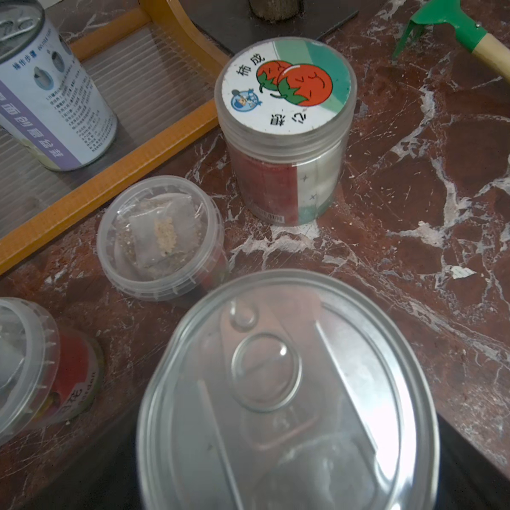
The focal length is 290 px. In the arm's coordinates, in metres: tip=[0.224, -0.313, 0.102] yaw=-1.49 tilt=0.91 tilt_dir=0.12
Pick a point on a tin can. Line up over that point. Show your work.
Tin can: pixel (287, 398)
Where the gripper would land: (278, 415)
Error right in the image ≈ 0.003 m
Error up in the image ≈ 0.005 m
Image right, in the arm's axes = (cos(yaw), sin(yaw)) = (cos(-1.49), sin(-1.49)) = (0.081, -0.997)
Image up, in the arm's axes = (-sin(yaw), cos(yaw)) = (0.997, 0.081)
Move = error right * image right + error up * image up = 0.003 * (0.081, -0.997) + 0.005 * (0.997, 0.081) = (0.005, -0.003) m
Goal = tip + move = (0.224, -0.313) + (0.005, -0.003) = (0.229, -0.316) m
Distance to move = sqrt(0.005^2 + (-0.003)^2) = 0.006 m
Lined up to begin with (within 0.02 m)? 0.006 < 0.02, so yes
